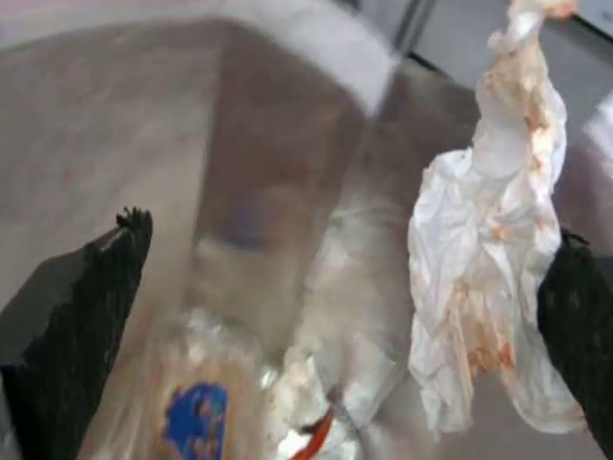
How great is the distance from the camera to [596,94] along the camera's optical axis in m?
2.487

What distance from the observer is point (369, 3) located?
8.782 feet

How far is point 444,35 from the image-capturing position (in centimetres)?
263.5

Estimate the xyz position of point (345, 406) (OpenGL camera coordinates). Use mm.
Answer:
(40, -134, -436)

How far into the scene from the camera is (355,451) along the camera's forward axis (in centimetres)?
43.0

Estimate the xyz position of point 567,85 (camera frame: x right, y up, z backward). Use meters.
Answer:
(1.536, 0.638, -2.531)

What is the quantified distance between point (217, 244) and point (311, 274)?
0.087 m

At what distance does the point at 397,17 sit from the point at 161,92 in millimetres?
2663

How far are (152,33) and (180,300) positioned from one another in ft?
0.750

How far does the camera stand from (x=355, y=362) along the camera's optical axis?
0.410 m

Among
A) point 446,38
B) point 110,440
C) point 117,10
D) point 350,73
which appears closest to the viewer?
point 117,10

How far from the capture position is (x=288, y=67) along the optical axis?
27.1 centimetres

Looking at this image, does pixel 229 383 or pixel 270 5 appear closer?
pixel 270 5

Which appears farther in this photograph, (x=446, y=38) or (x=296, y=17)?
(x=446, y=38)

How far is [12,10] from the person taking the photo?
0.186 m

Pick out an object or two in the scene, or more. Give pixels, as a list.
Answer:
- stained crumpled tissue [494,262]
- clear food box [222,401]

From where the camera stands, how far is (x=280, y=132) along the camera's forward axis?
30.5 centimetres

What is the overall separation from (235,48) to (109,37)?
72 mm
